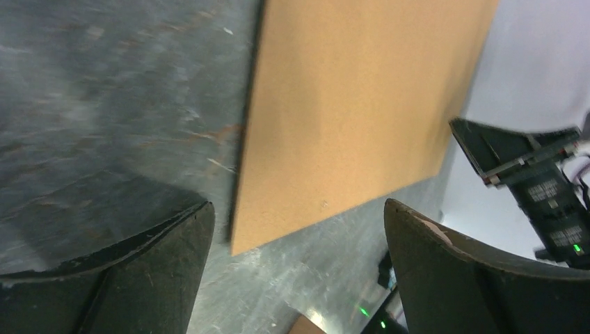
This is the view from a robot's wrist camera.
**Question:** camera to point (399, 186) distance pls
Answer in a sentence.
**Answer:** Seen from the camera, point (399, 186) lies at a depth of 368 mm.

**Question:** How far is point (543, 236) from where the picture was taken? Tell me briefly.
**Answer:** The depth of point (543, 236) is 363 mm.

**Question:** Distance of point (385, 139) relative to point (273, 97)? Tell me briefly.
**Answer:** Point (273, 97) and point (385, 139) sit about 161 mm from each other.

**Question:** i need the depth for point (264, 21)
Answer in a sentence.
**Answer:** As far as I can tell, point (264, 21) is 137 mm from the camera.

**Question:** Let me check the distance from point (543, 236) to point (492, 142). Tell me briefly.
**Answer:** The Euclidean distance from point (543, 236) to point (492, 142) measures 133 mm.

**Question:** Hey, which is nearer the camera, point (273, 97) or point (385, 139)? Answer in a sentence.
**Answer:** Of point (273, 97) and point (385, 139), the one in front from the camera's view is point (273, 97).

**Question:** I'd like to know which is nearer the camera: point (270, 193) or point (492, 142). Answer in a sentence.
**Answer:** Of point (492, 142) and point (270, 193), the one nearer the lens is point (270, 193).

